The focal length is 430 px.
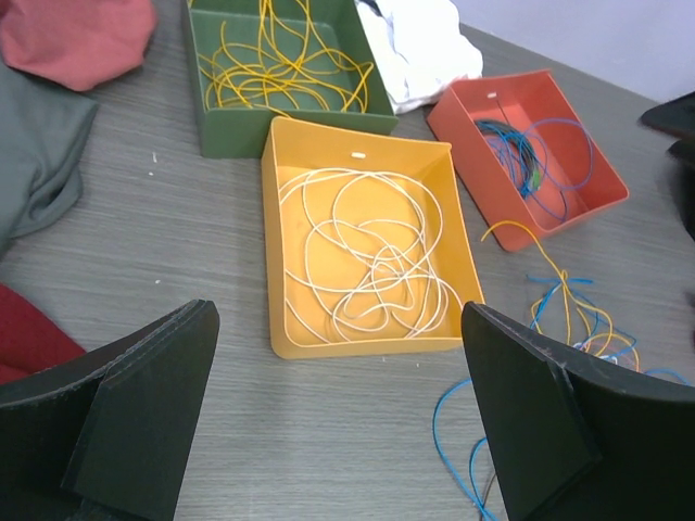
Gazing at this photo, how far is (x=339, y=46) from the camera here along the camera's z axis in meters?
0.512

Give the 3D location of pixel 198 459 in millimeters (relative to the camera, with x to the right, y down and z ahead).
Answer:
(-108, 141, 303)

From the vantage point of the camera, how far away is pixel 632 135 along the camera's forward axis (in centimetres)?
69.1

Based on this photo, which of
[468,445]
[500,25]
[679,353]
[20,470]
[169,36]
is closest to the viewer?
[20,470]

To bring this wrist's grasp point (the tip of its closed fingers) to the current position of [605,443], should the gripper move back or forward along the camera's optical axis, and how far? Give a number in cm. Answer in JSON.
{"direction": "back", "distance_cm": 8.0}

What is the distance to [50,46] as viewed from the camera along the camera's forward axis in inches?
13.19

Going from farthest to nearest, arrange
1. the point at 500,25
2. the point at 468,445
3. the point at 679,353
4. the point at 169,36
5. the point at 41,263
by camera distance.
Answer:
the point at 500,25 → the point at 679,353 → the point at 169,36 → the point at 468,445 → the point at 41,263

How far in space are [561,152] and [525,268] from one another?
0.655ft

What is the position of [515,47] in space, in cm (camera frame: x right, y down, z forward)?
(26.4, -34.2, 67.0)

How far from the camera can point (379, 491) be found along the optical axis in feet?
1.109

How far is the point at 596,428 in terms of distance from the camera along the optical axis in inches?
2.82

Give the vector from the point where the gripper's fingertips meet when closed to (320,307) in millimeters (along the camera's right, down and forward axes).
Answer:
(-21, 22, 230)

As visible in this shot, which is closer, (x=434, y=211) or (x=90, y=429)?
(x=90, y=429)

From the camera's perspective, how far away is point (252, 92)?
442mm

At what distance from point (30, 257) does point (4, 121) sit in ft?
0.321

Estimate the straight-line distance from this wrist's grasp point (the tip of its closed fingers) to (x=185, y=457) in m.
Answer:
0.064

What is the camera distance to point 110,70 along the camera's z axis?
367 mm

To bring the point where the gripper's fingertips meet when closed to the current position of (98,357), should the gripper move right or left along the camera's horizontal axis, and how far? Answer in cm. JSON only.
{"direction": "left", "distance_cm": 5.1}

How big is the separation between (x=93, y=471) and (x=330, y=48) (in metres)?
0.524

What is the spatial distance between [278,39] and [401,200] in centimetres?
23.5

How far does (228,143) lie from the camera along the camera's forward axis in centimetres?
38.6

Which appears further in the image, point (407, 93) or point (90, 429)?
point (407, 93)

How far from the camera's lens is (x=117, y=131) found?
37.8 centimetres

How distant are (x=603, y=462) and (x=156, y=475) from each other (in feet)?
0.316

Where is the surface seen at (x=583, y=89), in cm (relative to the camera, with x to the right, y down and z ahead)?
(38.6, -28.5, 69.3)

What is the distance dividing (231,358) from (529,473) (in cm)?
27.7

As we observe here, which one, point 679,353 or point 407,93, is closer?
point 407,93
